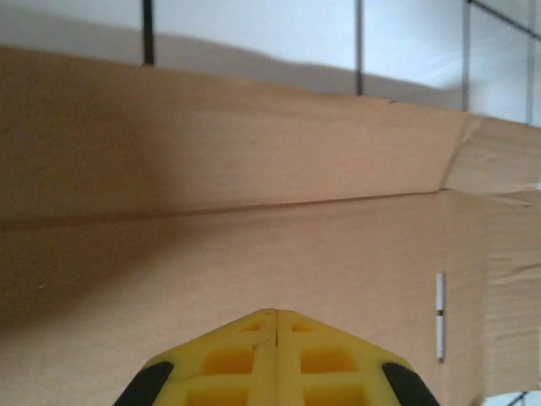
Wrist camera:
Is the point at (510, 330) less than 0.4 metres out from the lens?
yes
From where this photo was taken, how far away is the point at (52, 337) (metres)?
0.098 metres
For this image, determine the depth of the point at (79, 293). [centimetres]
10.1 centimetres
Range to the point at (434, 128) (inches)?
7.6 inches
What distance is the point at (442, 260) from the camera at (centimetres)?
20.8 centimetres
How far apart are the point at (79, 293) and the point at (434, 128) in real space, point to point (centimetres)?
19.3 centimetres
